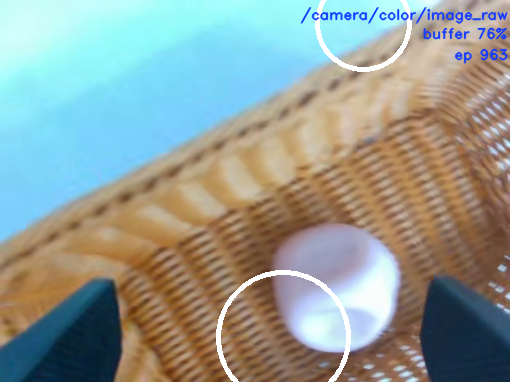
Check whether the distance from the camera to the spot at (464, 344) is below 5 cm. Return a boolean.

False

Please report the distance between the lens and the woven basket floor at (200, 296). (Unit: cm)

27.4

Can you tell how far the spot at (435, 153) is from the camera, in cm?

28.1

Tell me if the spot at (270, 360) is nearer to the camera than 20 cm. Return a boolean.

False

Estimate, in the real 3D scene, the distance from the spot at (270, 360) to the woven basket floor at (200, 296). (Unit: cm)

6.8

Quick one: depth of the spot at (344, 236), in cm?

25.0

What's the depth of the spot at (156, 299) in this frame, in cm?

27.2

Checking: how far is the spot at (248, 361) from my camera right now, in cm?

28.0

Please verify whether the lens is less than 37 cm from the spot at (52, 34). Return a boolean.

True

